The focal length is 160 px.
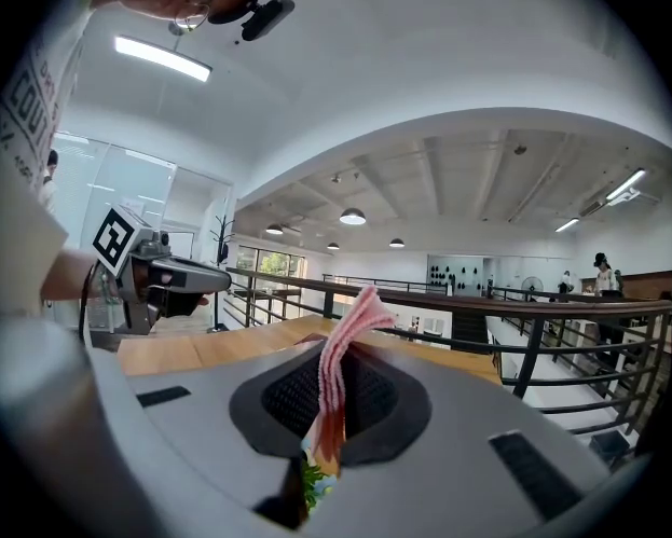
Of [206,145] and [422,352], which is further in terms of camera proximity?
[206,145]

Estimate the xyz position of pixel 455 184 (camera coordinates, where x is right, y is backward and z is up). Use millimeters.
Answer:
(2928, -3171, 2036)

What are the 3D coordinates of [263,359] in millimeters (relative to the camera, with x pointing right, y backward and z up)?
(-37, -74, -47)

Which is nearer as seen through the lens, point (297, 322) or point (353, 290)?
point (297, 322)

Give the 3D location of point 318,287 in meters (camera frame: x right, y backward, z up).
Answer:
(-0.131, -1.235, -0.140)

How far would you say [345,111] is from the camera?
46.27 inches

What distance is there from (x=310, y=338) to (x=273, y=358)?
0.55 metres

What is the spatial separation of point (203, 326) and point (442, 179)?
5.61m

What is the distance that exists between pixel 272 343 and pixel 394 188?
4.50 metres

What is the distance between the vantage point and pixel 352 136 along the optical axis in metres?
1.08

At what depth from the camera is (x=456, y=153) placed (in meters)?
2.29

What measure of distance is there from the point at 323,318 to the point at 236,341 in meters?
0.56

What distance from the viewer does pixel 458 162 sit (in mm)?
2473

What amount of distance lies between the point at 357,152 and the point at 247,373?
5.163 ft

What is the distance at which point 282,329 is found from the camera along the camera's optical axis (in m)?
0.74

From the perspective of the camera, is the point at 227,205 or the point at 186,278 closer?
the point at 186,278

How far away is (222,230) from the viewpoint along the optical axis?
2.08m

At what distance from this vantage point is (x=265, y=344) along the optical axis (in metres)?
0.57

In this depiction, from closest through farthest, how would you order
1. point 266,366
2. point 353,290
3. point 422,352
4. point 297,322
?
1. point 266,366
2. point 422,352
3. point 297,322
4. point 353,290

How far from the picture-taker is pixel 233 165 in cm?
216.4

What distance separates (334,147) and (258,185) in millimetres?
1342

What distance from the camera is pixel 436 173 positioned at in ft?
9.84

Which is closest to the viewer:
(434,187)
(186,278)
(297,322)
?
(186,278)
